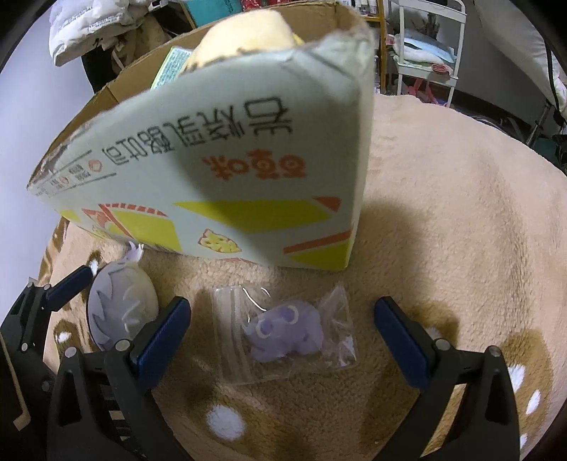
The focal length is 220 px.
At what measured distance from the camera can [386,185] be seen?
13.4cm

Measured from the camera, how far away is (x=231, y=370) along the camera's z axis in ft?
0.345

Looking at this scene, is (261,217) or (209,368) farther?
(209,368)

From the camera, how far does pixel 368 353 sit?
9.6 cm

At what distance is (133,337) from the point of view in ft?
0.285

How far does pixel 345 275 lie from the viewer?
11.5 centimetres

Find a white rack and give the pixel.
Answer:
(425, 53)

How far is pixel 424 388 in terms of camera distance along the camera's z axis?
4.9 cm

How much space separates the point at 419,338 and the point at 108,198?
0.471ft

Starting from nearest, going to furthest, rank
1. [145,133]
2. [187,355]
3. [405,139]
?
[145,133] → [187,355] → [405,139]

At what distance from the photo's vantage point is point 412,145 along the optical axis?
0.143 meters

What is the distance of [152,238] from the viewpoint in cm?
11.6

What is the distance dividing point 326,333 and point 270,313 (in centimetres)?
3.1

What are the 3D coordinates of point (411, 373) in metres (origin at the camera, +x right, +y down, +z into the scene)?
(0.050, 0.054, 0.062)

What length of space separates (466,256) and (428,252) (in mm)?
30

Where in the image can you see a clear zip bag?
[284, 333]

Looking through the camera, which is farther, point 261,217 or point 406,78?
point 406,78

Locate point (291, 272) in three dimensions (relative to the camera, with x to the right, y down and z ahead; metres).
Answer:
(0.005, 0.020, 0.122)

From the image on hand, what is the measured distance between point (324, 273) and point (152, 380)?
10.0 cm
